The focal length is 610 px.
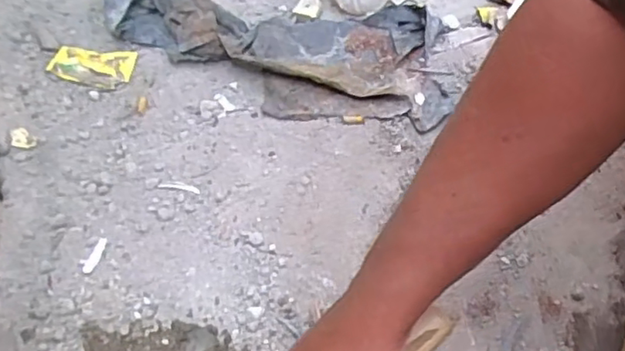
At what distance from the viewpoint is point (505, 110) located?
32.6 centimetres

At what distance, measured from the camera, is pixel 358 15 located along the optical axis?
30.89 inches

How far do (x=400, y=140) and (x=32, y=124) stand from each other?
1.359 ft

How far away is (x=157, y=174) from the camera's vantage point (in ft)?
2.237

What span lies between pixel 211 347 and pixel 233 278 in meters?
0.071

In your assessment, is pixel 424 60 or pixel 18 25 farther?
pixel 18 25

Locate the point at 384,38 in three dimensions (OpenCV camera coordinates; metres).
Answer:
(0.090, -0.170, 0.753)

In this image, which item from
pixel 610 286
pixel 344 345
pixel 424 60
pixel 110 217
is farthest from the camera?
pixel 424 60

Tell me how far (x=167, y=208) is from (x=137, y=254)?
6.0cm

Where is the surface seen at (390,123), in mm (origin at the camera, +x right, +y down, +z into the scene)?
(90, -60, 695)

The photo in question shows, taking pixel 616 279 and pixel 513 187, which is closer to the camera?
pixel 513 187

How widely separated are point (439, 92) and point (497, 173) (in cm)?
38.5

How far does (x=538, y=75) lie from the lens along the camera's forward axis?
315mm

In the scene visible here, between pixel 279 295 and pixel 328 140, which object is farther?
pixel 328 140

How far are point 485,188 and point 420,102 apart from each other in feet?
1.227

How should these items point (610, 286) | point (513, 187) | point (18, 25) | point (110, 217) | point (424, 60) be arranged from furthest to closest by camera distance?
point (18, 25) → point (424, 60) → point (110, 217) → point (610, 286) → point (513, 187)

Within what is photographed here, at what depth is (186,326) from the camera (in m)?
0.589

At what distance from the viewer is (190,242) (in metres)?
0.638

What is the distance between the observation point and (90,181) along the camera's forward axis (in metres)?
0.682

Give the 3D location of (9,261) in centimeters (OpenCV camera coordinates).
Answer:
(-28.6, 8.2, 61.6)

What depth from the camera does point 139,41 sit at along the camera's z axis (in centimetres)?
79.2

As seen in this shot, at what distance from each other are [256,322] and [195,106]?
0.276 m

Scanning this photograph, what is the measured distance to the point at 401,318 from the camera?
0.369 metres
